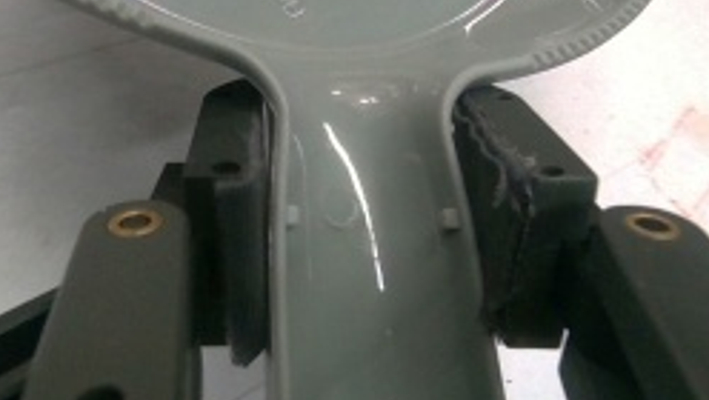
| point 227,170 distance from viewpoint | 8.1 centimeters |
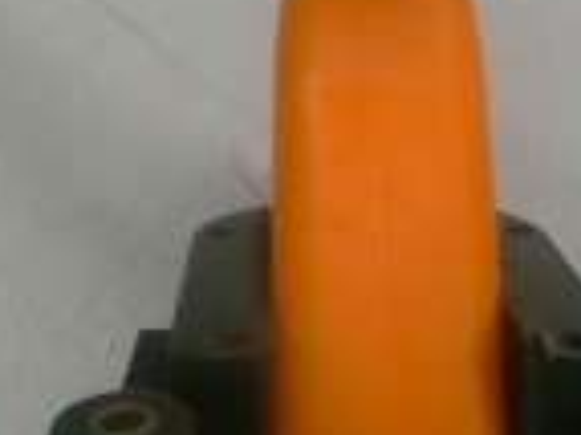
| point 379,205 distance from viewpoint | 8.5 centimeters |
